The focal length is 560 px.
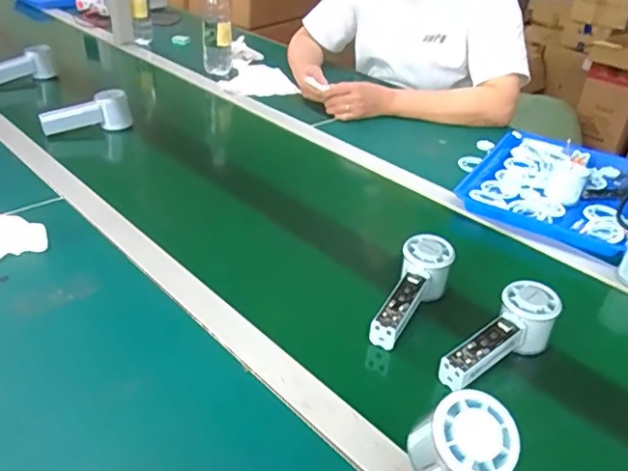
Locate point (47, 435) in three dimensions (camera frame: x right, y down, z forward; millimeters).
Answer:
(-222, 167, 470)

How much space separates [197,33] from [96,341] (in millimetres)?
1189

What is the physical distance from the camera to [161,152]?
60.46 inches

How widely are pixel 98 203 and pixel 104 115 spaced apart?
26.6 centimetres

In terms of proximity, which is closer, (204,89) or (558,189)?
(558,189)

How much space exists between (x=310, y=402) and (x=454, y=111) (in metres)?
0.80

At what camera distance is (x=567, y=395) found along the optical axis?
58.7 centimetres

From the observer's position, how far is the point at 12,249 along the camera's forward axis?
26.82 inches

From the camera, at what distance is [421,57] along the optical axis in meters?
1.27

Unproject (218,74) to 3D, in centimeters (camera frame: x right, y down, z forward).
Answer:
(-22.5, -38.0, 133.4)

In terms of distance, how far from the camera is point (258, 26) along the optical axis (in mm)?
2751

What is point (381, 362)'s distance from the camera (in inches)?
23.39

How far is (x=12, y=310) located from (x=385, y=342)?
0.39 m

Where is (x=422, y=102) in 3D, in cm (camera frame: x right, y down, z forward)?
(21.9, -26.8, 113.9)

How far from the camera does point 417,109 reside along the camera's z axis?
3.741 ft

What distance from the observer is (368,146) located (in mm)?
1094

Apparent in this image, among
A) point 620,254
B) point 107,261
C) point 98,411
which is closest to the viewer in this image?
point 98,411

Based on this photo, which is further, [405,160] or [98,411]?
[405,160]

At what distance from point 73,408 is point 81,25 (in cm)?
146.2

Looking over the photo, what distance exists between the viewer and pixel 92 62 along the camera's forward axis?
6.092ft

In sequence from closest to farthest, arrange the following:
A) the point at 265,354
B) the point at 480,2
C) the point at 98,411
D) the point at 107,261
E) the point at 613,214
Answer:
the point at 98,411 < the point at 265,354 < the point at 107,261 < the point at 613,214 < the point at 480,2

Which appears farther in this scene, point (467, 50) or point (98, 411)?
point (467, 50)

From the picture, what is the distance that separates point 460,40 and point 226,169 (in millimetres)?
720
